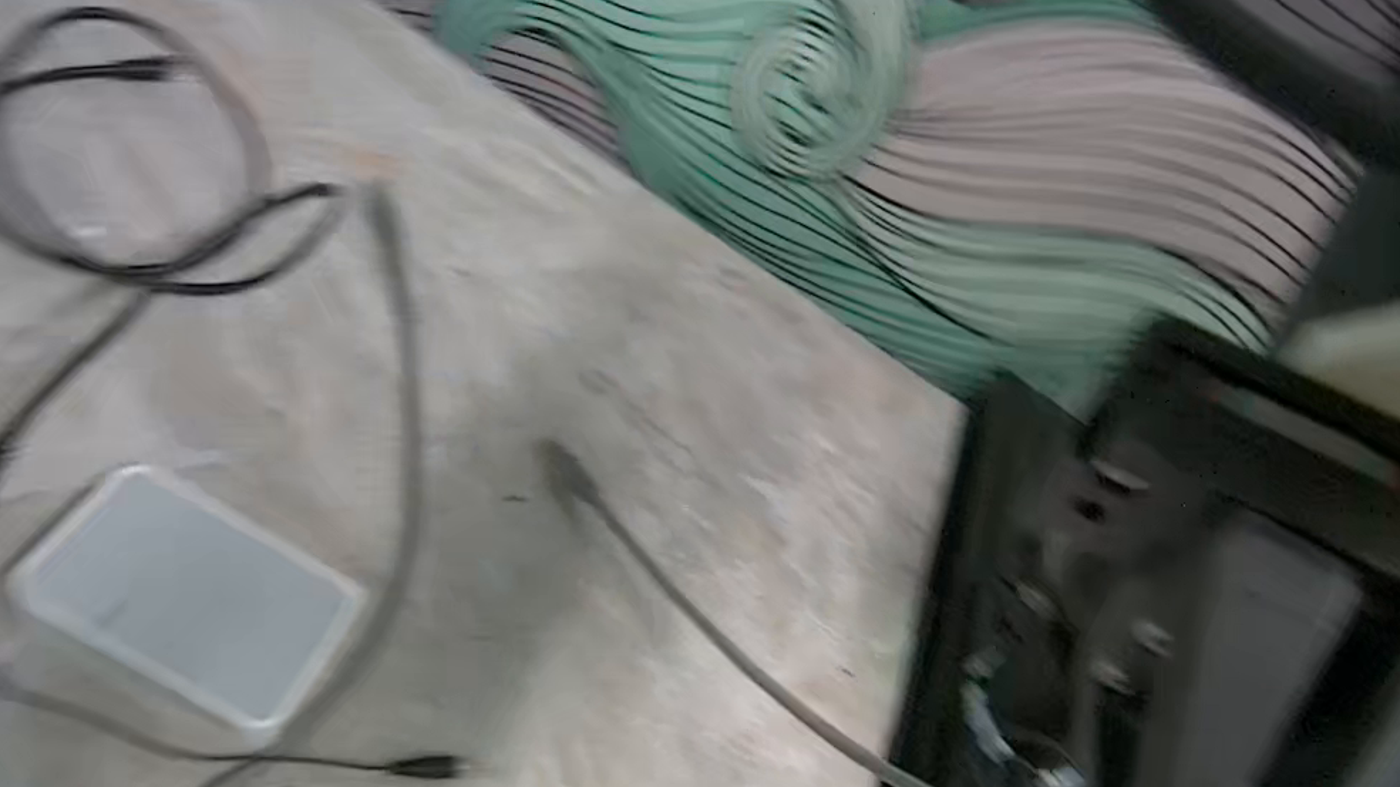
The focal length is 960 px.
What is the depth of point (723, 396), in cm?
57.7
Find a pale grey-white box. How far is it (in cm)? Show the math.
Pixel: (185, 597)
Edge pixels: (53, 522), (326, 678)
Apparent span = sqrt((326 - 53)^2 + (678 - 522)^2) = 314 px
True span ≈ 11.2 cm
Depth = focal length * true span / apparent span = 960 * 11.2 / 314 = 34.2 cm
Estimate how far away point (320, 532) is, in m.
0.417
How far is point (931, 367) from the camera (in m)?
0.752
